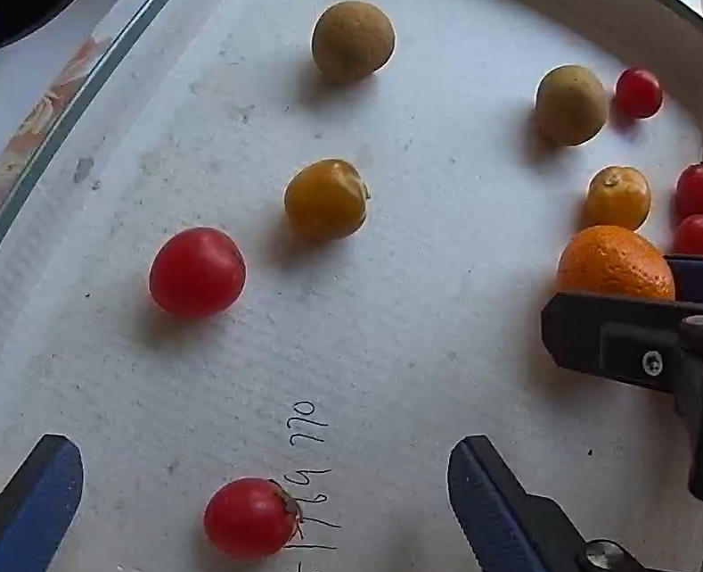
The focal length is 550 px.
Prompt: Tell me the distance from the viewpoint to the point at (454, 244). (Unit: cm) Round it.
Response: 16 cm

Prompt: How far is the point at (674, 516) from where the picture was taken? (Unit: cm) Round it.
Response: 15 cm

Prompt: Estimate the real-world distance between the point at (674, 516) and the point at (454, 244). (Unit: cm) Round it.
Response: 12 cm

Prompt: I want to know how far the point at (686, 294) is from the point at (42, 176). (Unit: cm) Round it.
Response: 18 cm

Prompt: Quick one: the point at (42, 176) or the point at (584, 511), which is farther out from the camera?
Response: the point at (584, 511)

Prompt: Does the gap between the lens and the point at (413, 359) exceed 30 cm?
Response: no

